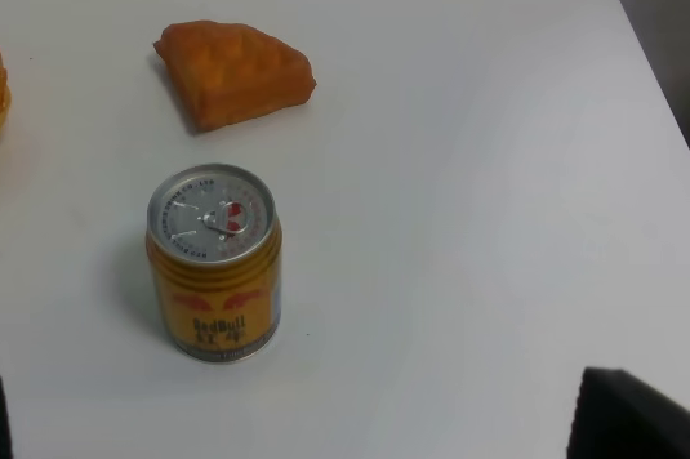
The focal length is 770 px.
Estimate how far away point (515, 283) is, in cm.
44.3
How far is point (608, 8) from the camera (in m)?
0.60
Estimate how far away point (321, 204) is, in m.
0.48
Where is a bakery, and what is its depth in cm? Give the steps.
Position in the image: (235, 71)
Edges: (171, 84), (293, 47)
Size in the image = √((293 - 171)² + (84 - 47)²) = 127 px
Physical size ≈ 8.5 cm
Depth = focal length · physical size / size in the image = 770 · 8.5 / 127 = 51.5 cm
